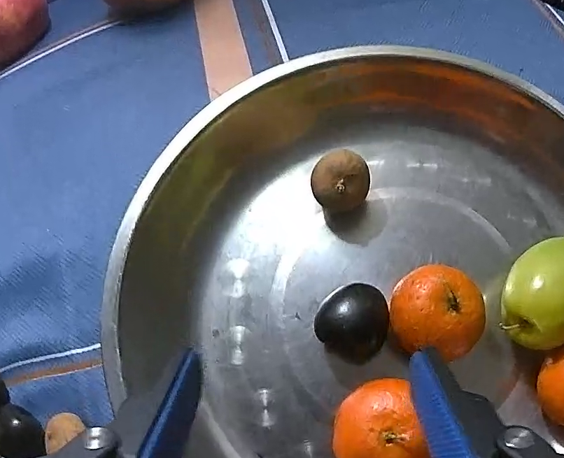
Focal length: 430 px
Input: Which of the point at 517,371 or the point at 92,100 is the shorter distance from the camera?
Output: When the point at 517,371 and the point at 92,100 are compared by distance to the camera, the closer is the point at 517,371.
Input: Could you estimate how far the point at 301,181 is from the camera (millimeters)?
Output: The depth of the point at 301,181 is 200 millimeters.
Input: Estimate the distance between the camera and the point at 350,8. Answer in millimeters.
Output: Measured from the camera, the point at 350,8 is 246 millimeters away.
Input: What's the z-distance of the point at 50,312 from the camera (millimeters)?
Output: In camera coordinates, the point at 50,312 has a depth of 189 millimeters.
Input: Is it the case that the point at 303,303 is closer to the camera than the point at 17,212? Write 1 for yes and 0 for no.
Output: 1
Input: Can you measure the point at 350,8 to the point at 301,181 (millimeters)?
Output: Taking depth into account, the point at 350,8 and the point at 301,181 are 132 millimeters apart.
